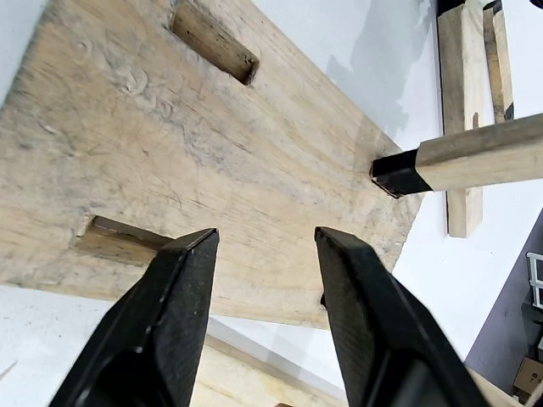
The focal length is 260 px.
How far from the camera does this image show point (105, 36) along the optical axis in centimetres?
9.0

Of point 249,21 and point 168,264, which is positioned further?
point 249,21

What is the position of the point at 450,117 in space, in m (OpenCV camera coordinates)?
(0.172, -0.097, 0.245)

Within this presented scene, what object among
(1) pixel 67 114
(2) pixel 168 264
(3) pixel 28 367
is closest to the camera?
(2) pixel 168 264

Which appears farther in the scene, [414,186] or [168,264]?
[414,186]

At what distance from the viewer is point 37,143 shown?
85 mm

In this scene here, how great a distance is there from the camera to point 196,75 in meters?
0.109

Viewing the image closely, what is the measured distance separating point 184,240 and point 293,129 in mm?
91

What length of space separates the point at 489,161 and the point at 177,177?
0.167 meters

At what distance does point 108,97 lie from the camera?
0.308 ft

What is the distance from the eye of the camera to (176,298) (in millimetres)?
62

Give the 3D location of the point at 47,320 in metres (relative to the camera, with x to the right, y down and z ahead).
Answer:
(-0.096, 0.043, 0.111)

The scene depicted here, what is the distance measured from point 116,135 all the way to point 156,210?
0.105 ft

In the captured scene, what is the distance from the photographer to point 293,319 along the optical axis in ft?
0.536

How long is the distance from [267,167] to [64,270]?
9.7 cm

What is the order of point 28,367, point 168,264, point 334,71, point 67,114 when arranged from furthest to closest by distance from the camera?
point 334,71, point 28,367, point 67,114, point 168,264

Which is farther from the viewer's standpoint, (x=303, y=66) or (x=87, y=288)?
(x=303, y=66)

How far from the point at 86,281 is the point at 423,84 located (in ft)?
0.961

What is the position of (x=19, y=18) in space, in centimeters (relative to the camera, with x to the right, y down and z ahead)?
(-8.5, -6.8, 8.3)

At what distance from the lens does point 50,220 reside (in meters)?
0.091

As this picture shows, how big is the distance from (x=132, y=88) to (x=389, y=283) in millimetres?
109

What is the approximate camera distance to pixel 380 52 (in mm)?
203

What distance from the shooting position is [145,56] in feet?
0.320
